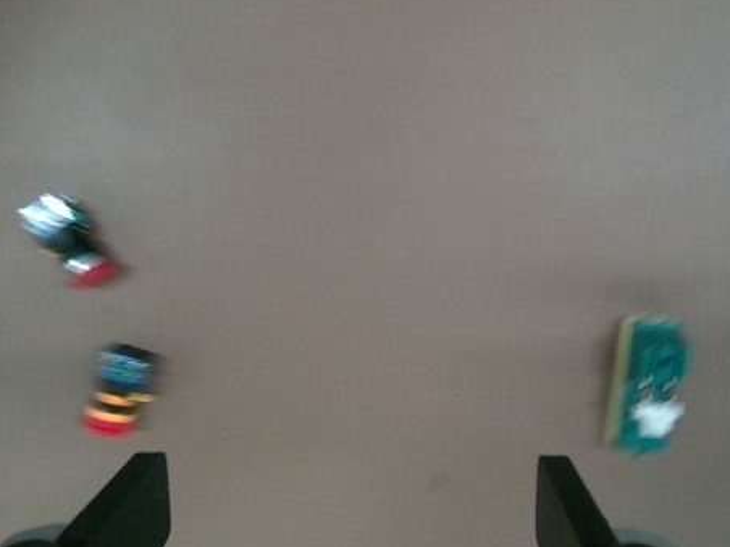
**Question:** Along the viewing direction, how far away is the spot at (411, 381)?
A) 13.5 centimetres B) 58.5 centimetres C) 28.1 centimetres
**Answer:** B) 58.5 centimetres

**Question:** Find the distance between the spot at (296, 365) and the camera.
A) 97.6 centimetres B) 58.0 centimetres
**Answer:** B) 58.0 centimetres

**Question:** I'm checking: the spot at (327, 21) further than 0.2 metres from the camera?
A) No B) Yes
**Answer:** B) Yes

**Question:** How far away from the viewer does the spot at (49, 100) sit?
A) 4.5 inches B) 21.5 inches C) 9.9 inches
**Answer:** B) 21.5 inches

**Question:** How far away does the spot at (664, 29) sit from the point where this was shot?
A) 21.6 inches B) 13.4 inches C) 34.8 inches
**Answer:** A) 21.6 inches

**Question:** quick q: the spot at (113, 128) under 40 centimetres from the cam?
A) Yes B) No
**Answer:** B) No

